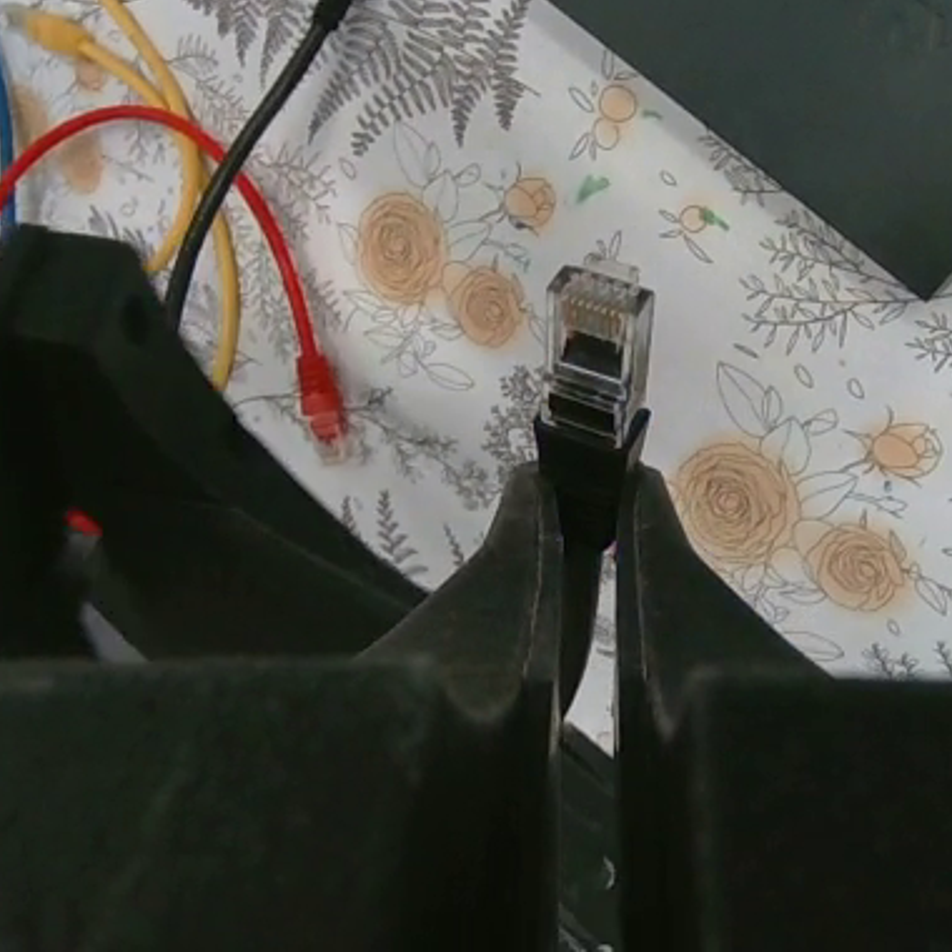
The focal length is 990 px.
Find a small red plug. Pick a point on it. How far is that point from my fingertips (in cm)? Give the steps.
Where the fingertips would meet: at (595, 488), depth ≈ 14.9 cm
Small red plug: at (321, 407), depth ≈ 36.1 cm
Ahead = object depth - fingertip depth = 36.1 - 14.9 = 21.2 cm
Right of the fingertips ≈ -10.2 cm
Down from the fingertips ≈ -0.3 cm
Distance = √(ahead² + right² + down²) = √(21.2² + (-10.2)² + (-0.3)²) = 23.5 cm
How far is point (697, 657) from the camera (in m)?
0.08
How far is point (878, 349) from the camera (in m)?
0.28
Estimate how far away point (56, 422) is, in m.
0.15
